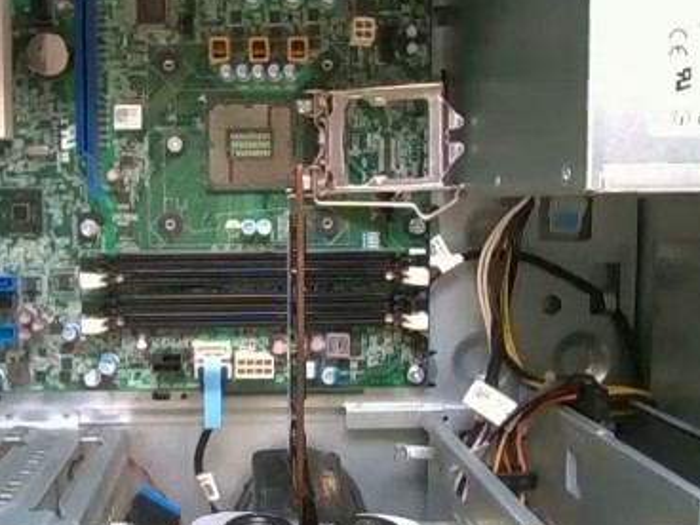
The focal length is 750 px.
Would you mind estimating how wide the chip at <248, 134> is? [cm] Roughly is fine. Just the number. 4
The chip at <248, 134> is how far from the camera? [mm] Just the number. 356
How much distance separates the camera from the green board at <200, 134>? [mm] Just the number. 357
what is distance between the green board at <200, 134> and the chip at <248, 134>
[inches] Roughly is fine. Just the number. 1
